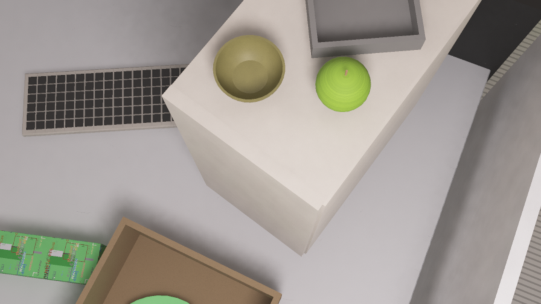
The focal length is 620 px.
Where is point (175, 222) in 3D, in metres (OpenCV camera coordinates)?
(-0.180, 0.134, 1.181)

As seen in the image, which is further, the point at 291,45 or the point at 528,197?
the point at 528,197

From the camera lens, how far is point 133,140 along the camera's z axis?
1226 millimetres

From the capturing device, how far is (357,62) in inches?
27.18

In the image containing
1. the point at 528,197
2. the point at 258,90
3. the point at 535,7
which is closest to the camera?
the point at 258,90

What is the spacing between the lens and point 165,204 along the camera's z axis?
119.1 centimetres

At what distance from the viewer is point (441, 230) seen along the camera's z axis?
130.0 centimetres

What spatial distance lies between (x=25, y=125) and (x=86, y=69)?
0.534ft

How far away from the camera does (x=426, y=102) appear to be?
1242 mm

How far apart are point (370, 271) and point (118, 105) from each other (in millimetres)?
580

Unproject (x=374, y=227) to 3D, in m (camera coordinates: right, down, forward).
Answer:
(0.195, 0.143, 1.175)

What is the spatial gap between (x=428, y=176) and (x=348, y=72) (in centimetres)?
58.3

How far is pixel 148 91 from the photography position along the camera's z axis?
1.235 meters

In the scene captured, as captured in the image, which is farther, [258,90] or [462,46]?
[462,46]

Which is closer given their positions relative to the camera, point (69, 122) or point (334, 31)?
point (334, 31)

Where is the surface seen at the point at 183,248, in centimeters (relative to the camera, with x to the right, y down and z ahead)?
(-14.7, 16.2, 104.9)

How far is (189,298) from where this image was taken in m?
1.140

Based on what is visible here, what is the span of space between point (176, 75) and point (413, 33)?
0.613 meters

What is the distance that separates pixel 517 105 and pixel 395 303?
412mm

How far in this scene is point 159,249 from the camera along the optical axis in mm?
1165

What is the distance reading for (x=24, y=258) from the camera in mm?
1097

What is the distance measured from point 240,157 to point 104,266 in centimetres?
44.2

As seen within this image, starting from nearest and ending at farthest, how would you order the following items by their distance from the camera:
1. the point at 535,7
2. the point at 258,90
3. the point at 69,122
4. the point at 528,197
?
the point at 258,90 < the point at 528,197 < the point at 535,7 < the point at 69,122
